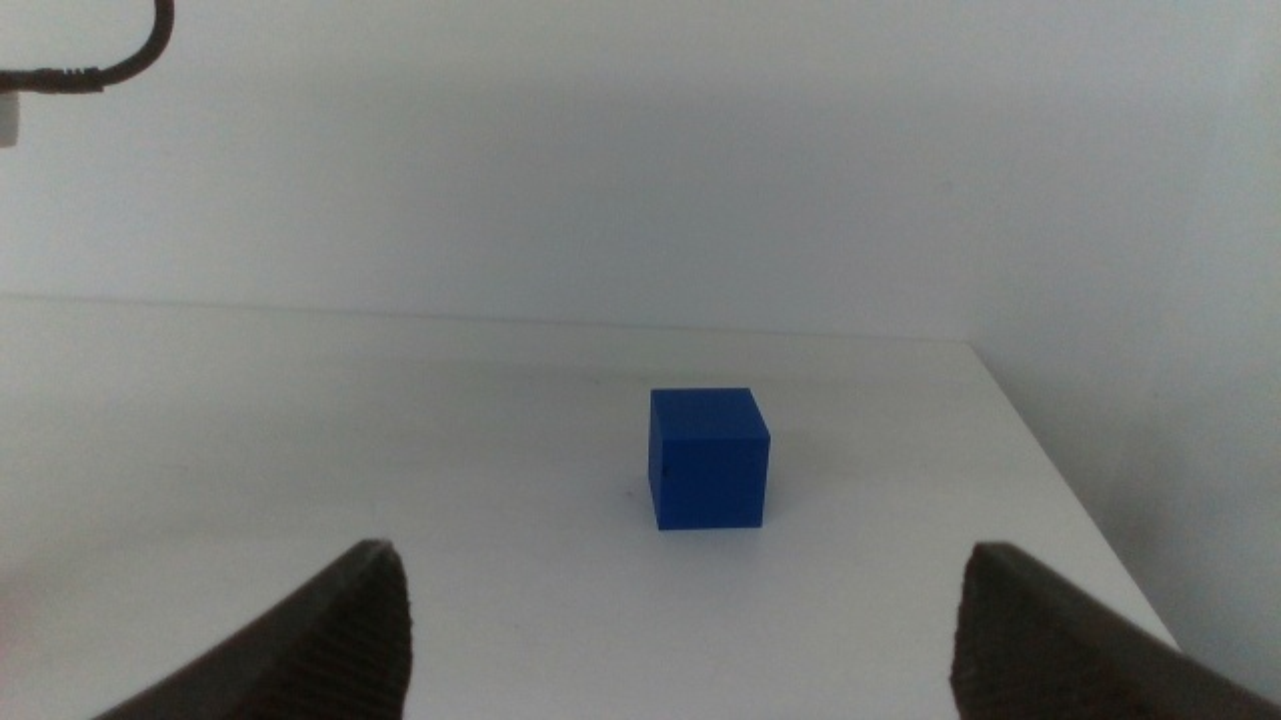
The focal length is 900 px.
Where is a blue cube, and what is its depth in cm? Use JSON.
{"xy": [709, 433], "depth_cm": 41.4}
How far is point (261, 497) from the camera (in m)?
0.45
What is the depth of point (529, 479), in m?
0.47
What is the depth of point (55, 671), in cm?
33.7
